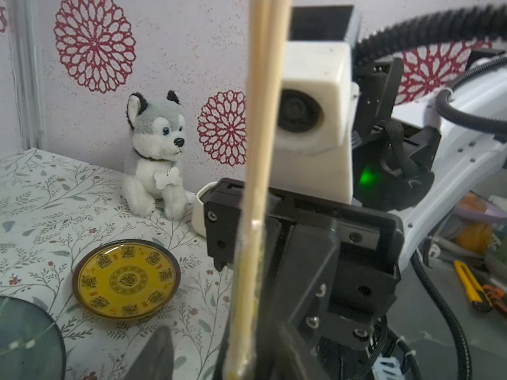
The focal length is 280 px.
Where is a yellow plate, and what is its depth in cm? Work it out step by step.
Location: (125, 278)
Edges: (73, 279), (179, 279)
Apparent size = 179 - 73 = 106 px
Physical size ~ 15.1 cm
Depth = focal length * physical size / apparent size = 280 * 15.1 / 106 = 39.9 cm
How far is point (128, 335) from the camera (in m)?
0.351
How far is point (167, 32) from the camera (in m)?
0.617
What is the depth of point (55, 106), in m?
0.740
